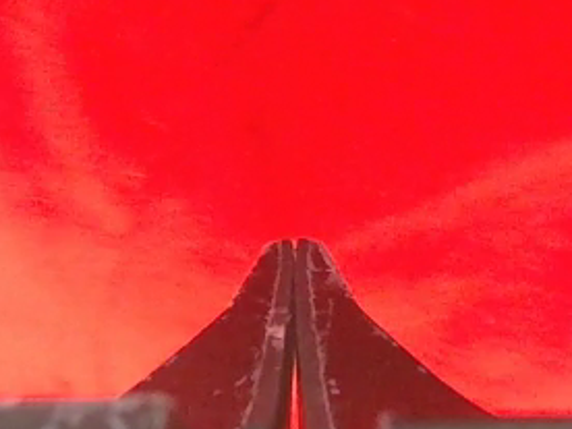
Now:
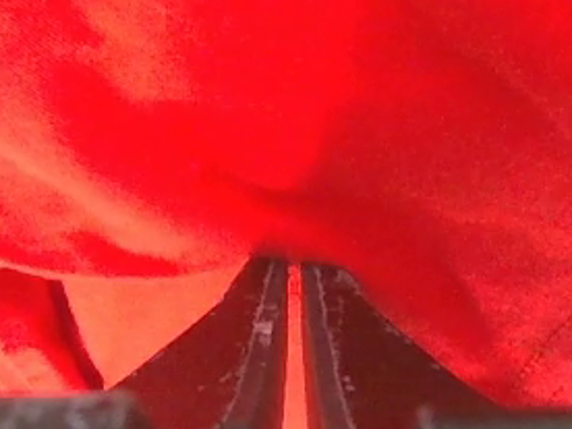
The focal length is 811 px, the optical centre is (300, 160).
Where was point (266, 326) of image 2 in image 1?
on the gripper
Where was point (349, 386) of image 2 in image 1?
on the gripper
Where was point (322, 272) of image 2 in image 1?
moved
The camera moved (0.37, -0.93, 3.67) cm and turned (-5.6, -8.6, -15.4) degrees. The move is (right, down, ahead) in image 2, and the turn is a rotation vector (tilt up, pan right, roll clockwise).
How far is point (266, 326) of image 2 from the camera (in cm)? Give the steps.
In image 1: it moves with the camera, so can't triangulate
Depth ≈ 10.6 cm
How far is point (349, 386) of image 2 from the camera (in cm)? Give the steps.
In image 1: it moves with the camera, so can't triangulate
Depth ≈ 8.4 cm
